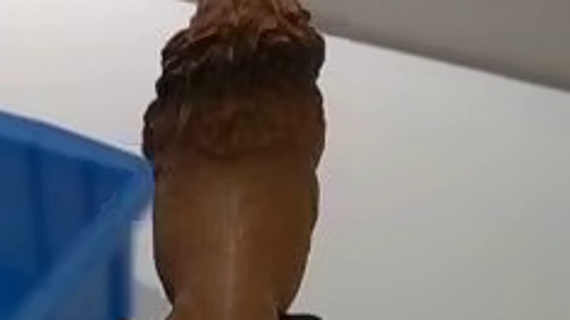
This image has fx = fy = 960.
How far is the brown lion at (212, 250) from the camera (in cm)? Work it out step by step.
Physical size ~ 2.6 cm
Edges: (154, 250), (309, 250)
Size in pixels = 309 - 154 = 155 px
Depth = focal length * physical size / size in pixels = 960 * 2.6 / 155 = 16.1 cm
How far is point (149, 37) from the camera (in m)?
0.559
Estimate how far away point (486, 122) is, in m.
0.495
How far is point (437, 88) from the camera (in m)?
0.521
